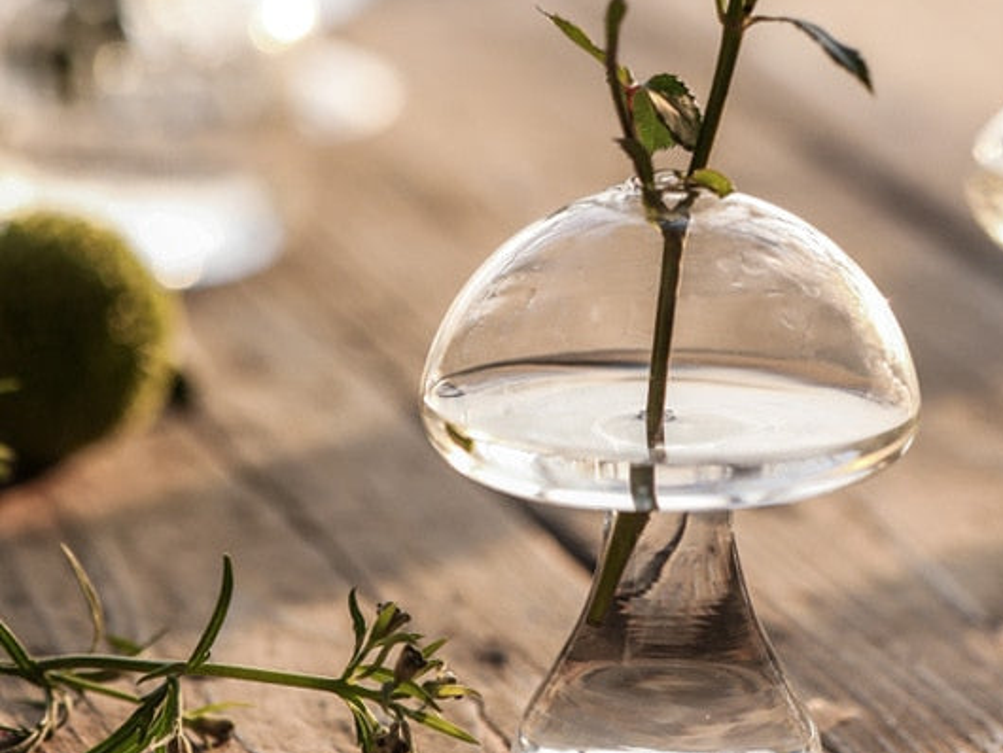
Q1. What's the range from the camera to the glass vase dome top seen at (729, 377) in inches? Leave out the unit.
A1. 24.6

Q2. From the camera's point of view, is the point at (835, 532) or the point at (640, 449) farther away?
A2. point at (835, 532)

Q3. camera to the thorny stem seen at (670, 254) distance pls
(Unit: inches) Leave out the unit.
A3. 24.8

Q4. what depth is the point at (114, 299) at
(Unit: inches) Leave out the unit.
A4. 31.3

Q5. So how far away from us is the glass vase stem base seen at (670, 712) in this picture in inches? Leave out the unit.
A5. 25.2

Q6. quick q: the point at (193, 188) under 20 in from the cam? Answer yes or no.
A6. No

